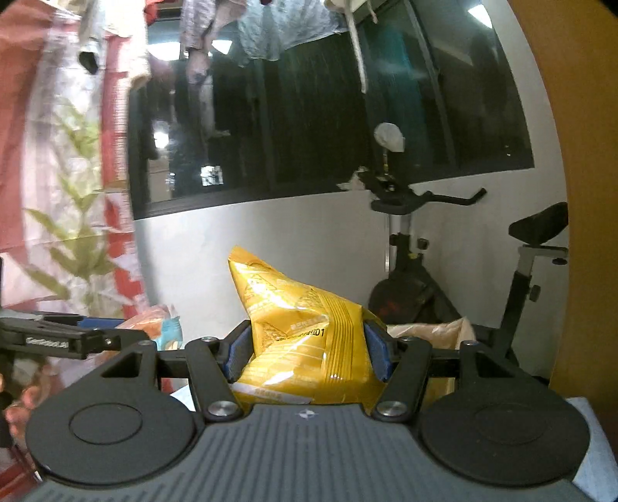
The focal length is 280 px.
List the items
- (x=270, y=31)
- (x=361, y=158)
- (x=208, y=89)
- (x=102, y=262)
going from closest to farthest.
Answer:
(x=102, y=262) < (x=270, y=31) < (x=208, y=89) < (x=361, y=158)

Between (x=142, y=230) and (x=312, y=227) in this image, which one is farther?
(x=312, y=227)

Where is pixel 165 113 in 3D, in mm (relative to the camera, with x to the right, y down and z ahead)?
(-744, -754, 1245)

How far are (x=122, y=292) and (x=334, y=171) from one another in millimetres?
1306

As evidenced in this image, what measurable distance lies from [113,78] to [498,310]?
1.742 meters

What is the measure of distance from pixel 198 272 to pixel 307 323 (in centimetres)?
118.3

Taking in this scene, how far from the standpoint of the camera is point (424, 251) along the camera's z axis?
1410 mm

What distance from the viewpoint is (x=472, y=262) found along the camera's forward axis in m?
1.153

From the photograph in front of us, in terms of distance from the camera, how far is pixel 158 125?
1.233 meters

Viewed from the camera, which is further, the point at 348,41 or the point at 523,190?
the point at 348,41

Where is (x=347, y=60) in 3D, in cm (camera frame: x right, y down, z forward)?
(29.5, -143.3, 172.8)

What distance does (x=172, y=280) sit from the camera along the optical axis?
114.6cm

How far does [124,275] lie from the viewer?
73.8cm

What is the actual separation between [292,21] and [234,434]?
131.0cm

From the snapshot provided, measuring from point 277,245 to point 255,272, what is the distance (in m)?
1.228

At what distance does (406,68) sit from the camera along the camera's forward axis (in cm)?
144.3

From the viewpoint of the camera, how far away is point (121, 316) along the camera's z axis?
70.5 cm

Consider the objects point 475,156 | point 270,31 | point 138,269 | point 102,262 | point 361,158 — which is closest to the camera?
point 102,262

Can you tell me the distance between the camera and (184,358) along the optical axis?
84 mm

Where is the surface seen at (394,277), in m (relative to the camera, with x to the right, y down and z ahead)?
(0.404, 0.094, 1.283)

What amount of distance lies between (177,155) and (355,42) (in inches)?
58.61

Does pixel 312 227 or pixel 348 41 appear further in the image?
pixel 348 41

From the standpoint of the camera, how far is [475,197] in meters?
1.033
